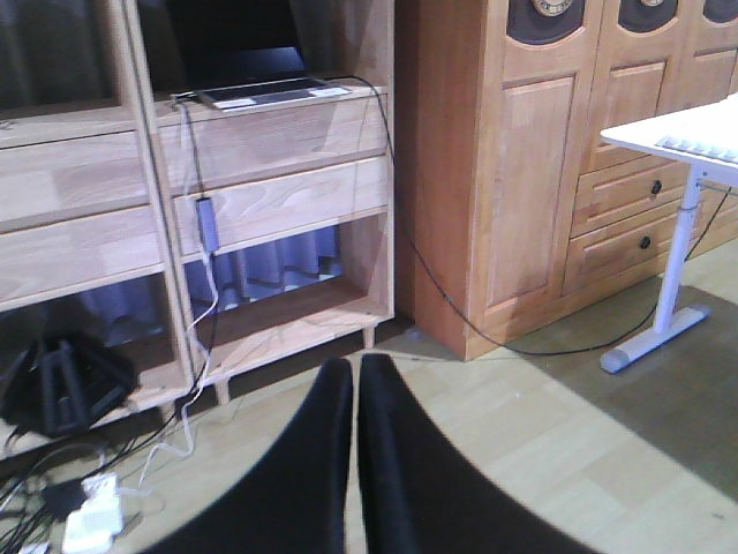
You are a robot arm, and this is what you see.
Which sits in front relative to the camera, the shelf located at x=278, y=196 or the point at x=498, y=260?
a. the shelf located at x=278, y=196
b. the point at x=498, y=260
a.

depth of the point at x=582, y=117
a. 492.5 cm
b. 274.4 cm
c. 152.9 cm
c.

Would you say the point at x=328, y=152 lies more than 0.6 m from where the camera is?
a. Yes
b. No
a.

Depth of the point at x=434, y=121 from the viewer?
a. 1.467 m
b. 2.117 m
a.

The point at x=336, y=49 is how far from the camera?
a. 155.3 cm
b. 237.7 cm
a.

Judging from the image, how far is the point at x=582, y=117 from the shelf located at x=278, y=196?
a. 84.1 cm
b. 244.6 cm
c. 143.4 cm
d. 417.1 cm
a.

